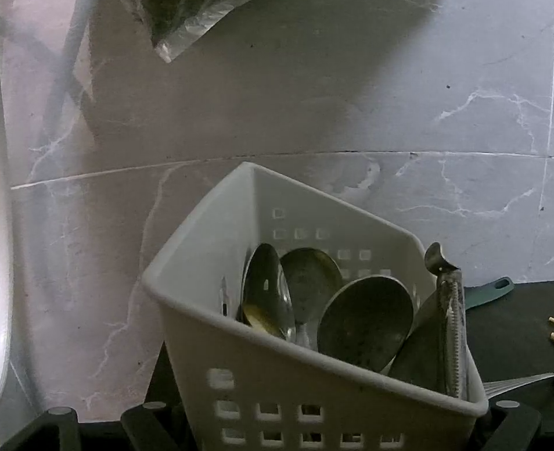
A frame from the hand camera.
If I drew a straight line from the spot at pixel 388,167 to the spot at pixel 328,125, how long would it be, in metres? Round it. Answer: About 0.07 m apart.
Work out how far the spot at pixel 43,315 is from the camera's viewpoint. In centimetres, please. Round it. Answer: It's roughly 42 cm from the lens.
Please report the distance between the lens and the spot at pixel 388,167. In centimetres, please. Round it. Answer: About 38 cm.
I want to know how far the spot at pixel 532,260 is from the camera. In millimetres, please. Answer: Approximately 408 mm.
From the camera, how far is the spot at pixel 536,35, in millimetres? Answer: About 329 mm.
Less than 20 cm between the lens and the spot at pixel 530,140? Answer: no
